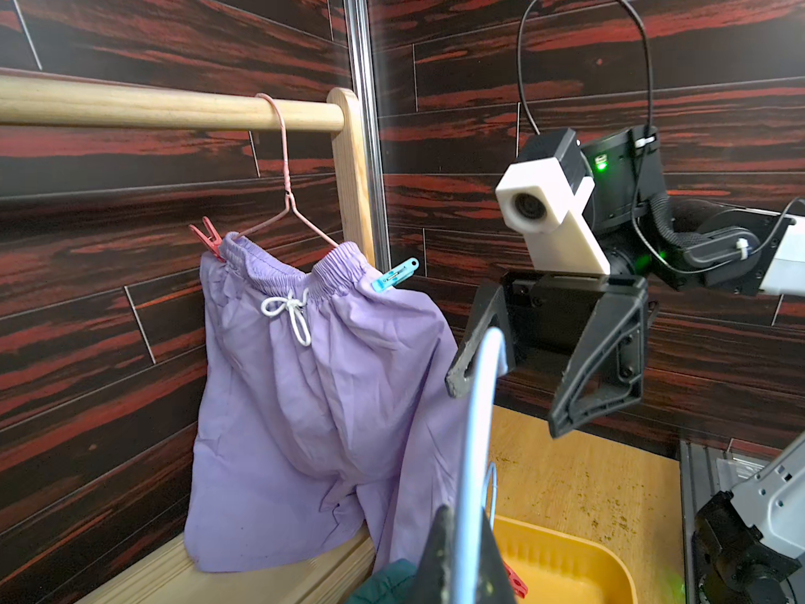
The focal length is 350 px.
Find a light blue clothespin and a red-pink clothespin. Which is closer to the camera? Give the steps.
Light blue clothespin: pixel (395, 275), depth ≈ 37.8 cm
Red-pink clothespin: pixel (209, 240), depth ≈ 45.6 cm
Comparison: 37.8 < 45.6
Closer to the camera: light blue clothespin
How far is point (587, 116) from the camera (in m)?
0.593
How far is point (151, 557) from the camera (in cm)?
47.6
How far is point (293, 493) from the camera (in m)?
0.553
